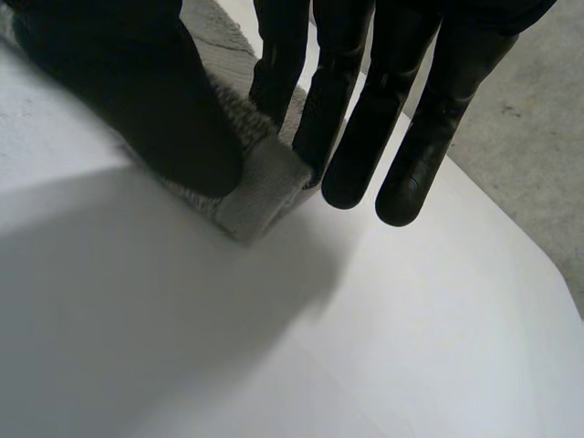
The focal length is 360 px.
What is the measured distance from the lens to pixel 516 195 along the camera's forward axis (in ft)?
1.861

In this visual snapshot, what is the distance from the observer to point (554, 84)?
50.2 cm

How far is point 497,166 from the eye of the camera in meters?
0.567

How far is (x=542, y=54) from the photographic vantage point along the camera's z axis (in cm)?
49.8

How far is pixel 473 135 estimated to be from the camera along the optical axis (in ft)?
1.864

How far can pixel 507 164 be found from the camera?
56.0 centimetres

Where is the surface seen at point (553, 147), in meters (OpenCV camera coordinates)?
(0.391, -0.102, 0.526)

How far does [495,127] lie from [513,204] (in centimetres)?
12.9

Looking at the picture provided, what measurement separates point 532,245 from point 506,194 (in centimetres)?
8.6

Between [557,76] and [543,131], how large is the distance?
77 mm

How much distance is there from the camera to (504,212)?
582 millimetres

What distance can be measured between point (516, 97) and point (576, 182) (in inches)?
6.04

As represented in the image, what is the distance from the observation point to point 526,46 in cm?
50.3

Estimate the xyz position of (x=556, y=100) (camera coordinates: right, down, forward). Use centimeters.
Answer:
(38.1, -16.4, 50.7)

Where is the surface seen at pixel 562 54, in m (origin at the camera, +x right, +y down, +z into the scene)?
(0.376, -0.222, 0.489)

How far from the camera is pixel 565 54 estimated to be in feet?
1.599
